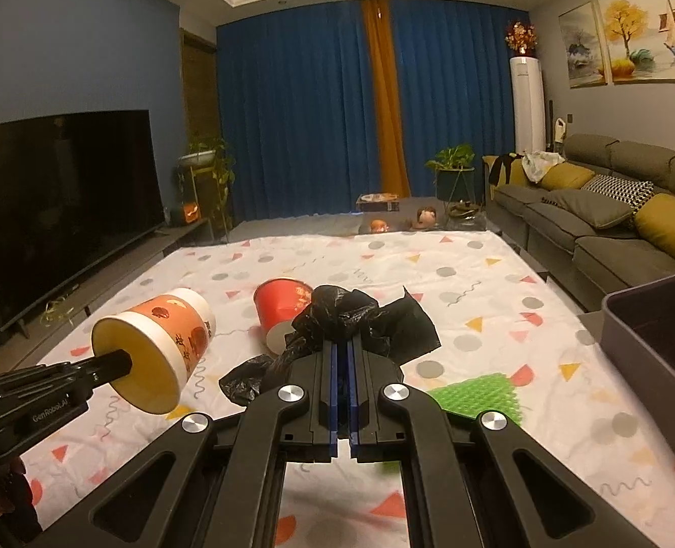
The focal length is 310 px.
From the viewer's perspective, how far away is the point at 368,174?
127.57 inches

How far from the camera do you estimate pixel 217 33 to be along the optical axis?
2663mm

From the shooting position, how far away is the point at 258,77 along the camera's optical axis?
2889 mm

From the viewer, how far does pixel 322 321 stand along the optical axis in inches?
4.81

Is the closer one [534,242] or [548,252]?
[548,252]

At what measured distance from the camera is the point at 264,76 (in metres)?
2.88

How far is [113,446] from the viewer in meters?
0.21

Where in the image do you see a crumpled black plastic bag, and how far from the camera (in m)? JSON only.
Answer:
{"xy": [352, 320], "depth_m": 0.121}

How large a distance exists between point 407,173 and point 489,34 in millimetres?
1989

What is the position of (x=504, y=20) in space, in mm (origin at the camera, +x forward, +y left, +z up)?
(2279, -1913, 2851)

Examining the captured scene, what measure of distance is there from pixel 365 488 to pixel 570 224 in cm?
181.5

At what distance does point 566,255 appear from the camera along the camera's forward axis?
4.512 ft

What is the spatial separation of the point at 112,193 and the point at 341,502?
76.49 inches

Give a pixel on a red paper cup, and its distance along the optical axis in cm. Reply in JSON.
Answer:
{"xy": [281, 310], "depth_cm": 33.6}

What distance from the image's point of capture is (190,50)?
7.675 feet

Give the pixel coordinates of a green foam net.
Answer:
(478, 395)

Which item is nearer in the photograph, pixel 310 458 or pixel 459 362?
pixel 310 458

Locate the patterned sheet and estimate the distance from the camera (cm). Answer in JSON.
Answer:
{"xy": [468, 279], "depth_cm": 46.2}

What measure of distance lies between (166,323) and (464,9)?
12.951 feet

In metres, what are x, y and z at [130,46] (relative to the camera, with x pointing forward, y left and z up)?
(1.431, 1.533, 1.633)

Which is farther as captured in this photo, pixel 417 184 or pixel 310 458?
pixel 417 184
